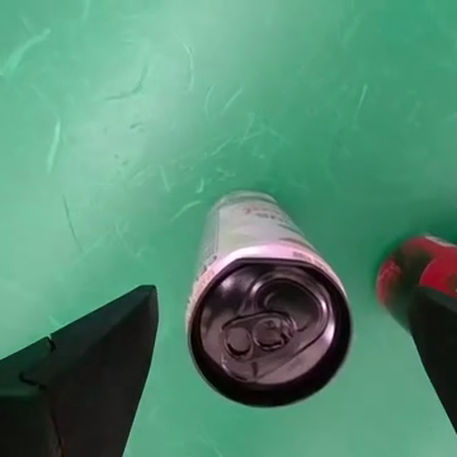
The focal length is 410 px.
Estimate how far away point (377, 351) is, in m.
0.34
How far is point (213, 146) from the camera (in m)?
0.29
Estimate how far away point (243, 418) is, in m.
0.34
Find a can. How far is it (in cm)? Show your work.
Position in the image: (269, 325)
Edges: (193, 284), (349, 320)
Apparent size = √((349 − 193)² + (320 − 284)²) = 160 px
Real size ≈ 5.5 cm
Distance from the camera = focal length × real size / apparent size = 410 × 5.5 / 160 = 14.1 cm
